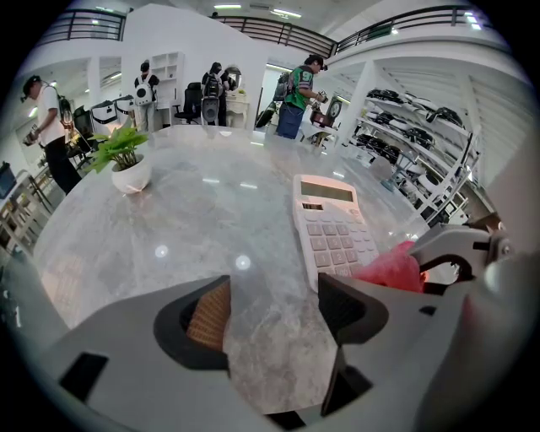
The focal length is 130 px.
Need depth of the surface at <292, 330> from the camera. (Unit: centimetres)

9

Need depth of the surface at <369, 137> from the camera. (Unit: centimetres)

171

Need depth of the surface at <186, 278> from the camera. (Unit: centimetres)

9

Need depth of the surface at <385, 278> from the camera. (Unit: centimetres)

8

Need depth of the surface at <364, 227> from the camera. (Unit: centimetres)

17

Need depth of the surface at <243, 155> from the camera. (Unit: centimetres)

29

